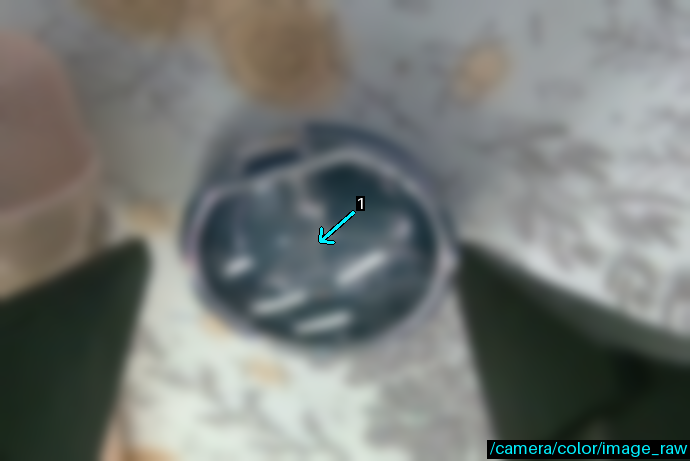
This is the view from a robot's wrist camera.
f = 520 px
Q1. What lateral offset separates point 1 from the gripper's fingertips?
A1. 0.6 cm right

